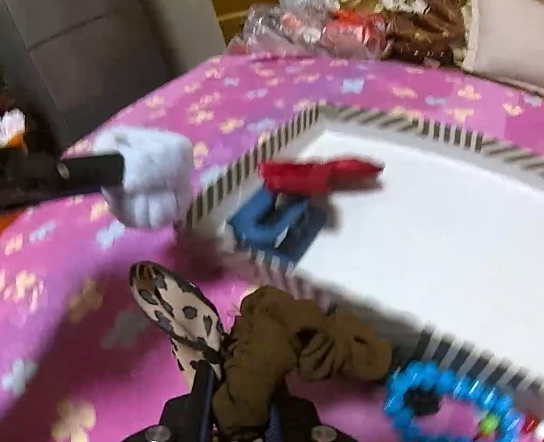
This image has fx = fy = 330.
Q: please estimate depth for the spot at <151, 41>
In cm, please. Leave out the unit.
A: 123.4
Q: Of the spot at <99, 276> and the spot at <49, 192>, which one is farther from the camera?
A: spot at <99, 276>
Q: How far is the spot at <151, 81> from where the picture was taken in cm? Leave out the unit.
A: 129.9
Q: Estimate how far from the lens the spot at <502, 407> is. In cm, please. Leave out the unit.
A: 11.0
